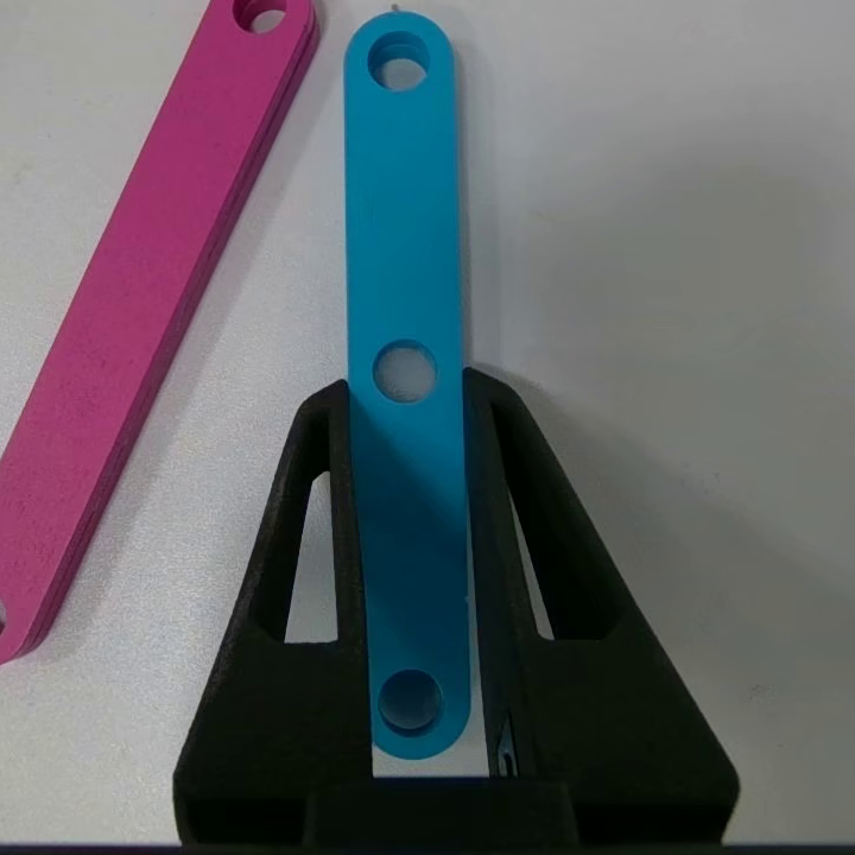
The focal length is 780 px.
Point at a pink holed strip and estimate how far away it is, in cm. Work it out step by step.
Position in the image: (125, 322)
Edges: (72, 301), (177, 350)
Span in the image = sqrt((177 - 72)**2 + (350 - 301)**2) = 116 px
True span ~ 2.0 cm
Distance = focal length * true span / span in the image = 780 * 2.0 / 116 = 13.4 cm
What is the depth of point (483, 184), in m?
0.128
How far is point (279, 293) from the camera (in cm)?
13.1
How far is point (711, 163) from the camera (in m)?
0.124
